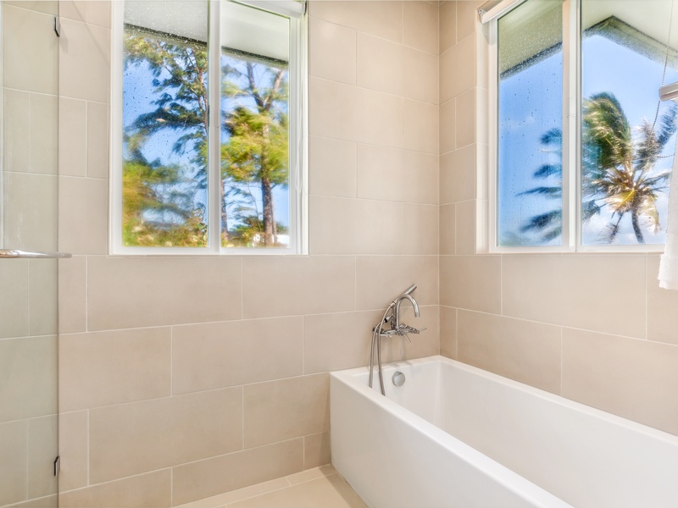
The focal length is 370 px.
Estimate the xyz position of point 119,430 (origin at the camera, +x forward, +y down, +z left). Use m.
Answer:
(1.58, 0.77, 0.95)

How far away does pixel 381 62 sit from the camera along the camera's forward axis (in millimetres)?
2182

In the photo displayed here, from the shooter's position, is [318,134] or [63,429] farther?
[318,134]

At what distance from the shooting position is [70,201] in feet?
4.90

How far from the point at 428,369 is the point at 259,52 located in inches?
80.1

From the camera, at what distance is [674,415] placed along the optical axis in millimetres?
1353

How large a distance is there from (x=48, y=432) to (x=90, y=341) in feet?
1.16

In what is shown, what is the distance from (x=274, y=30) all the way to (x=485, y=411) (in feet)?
7.62

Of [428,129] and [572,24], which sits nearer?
[572,24]

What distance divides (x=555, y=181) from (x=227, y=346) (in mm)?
1819

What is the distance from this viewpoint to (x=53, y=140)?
4.71ft

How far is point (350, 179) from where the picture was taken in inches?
82.0

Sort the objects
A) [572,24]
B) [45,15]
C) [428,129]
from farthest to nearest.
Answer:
[428,129] > [572,24] > [45,15]

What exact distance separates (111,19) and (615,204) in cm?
233

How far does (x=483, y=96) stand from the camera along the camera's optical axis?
216 cm

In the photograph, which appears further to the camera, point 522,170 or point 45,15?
point 522,170

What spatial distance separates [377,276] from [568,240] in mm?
973

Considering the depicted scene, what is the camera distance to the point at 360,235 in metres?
2.11

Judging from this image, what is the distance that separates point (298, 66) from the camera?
81.4 inches

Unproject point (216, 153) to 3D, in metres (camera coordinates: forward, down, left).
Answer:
(1.83, -0.50, 0.61)

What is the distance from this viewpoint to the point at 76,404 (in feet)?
4.93

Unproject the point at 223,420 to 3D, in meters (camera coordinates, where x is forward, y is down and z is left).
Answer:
(1.77, 0.81, 0.56)

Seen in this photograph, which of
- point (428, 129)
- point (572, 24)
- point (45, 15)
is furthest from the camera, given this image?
point (428, 129)
